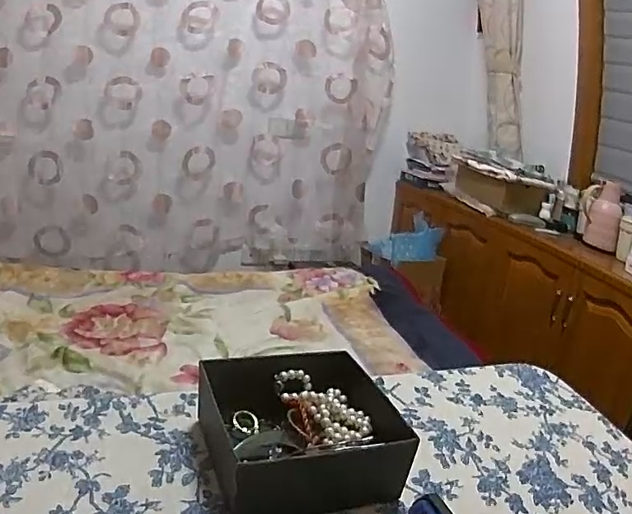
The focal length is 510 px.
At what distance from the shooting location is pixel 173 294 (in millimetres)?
1356

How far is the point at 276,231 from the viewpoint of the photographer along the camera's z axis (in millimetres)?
2333

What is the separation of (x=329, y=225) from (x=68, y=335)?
151.6 centimetres

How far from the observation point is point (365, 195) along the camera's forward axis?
8.171ft

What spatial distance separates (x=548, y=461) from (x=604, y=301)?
1.20 meters

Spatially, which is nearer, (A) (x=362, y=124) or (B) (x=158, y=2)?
(B) (x=158, y=2)

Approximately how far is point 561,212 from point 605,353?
721 mm

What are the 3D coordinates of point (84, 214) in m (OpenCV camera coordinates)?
(-0.962, -0.208, 1.990)

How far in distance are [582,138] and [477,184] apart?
54.8cm

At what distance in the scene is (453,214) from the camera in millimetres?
2102

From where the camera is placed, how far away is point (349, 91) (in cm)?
224.4

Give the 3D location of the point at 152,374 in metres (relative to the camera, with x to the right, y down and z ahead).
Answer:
(-0.323, 0.230, 0.945)

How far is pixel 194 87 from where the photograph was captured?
203.3 centimetres

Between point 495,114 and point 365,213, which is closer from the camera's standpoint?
point 495,114

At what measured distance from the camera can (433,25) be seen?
232.5 cm

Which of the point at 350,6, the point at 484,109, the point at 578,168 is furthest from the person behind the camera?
the point at 484,109

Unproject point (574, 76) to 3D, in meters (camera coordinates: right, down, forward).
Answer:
(1.147, -0.822, 1.907)

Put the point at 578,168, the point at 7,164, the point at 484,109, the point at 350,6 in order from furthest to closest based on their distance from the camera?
the point at 484,109 → the point at 350,6 → the point at 578,168 → the point at 7,164

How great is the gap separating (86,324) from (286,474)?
1004 mm

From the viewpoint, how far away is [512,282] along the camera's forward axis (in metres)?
1.76

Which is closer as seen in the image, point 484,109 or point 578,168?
point 578,168

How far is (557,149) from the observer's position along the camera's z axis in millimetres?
2042

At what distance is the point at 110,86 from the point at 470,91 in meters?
1.73
